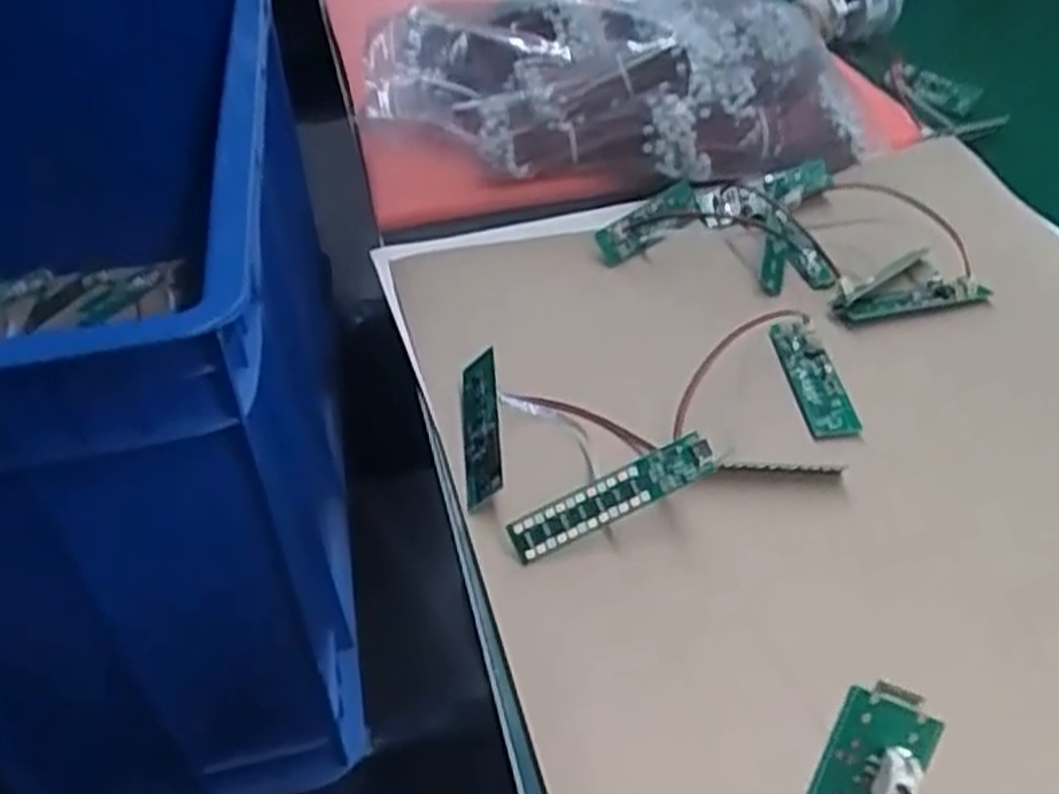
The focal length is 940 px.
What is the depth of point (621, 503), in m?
0.362
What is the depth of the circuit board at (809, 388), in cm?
44.3
